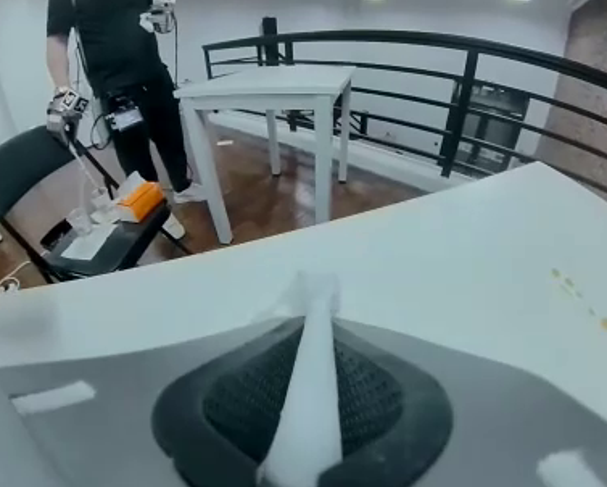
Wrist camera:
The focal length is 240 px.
depth order pixel <377, 45> vs pixel <89, 233> - farther = pixel <377, 45>
farther one between pixel <430, 5> and pixel <504, 57> = pixel <430, 5>
distance from pixel <95, 281> to pixel <504, 57> (feet) = 5
depth of pixel <340, 186> (feet) = 5
pixel <430, 5> ↔ pixel <303, 192> distance (feet) = 18
farther from viewpoint pixel <303, 192> vs pixel <95, 281> = pixel <303, 192>
Distance (pixel <89, 233>, pixel <340, 186>) (feet) = 5
